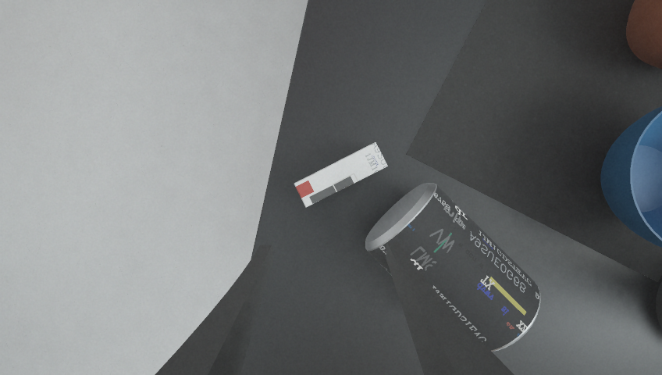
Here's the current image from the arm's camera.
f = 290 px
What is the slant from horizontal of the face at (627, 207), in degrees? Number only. 83
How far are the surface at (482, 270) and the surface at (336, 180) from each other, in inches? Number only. 4.7
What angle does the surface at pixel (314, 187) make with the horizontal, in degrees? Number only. 0
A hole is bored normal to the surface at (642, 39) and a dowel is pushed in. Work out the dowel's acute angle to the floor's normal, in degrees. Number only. 65
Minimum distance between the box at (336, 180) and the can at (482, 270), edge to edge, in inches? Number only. 1.2
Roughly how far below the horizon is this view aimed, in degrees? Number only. 87
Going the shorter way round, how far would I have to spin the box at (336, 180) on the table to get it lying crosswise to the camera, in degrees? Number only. 27
